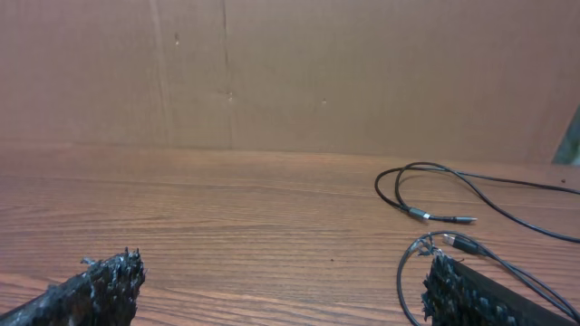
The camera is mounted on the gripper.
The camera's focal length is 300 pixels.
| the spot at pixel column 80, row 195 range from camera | 47.8 centimeters. |
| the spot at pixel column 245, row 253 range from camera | 36.0 centimeters. |
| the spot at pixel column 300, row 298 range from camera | 30.2 centimeters. |
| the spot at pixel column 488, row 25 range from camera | 51.1 centimeters. |
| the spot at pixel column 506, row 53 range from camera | 52.7 centimeters. |
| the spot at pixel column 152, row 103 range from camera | 62.7 centimeters. |
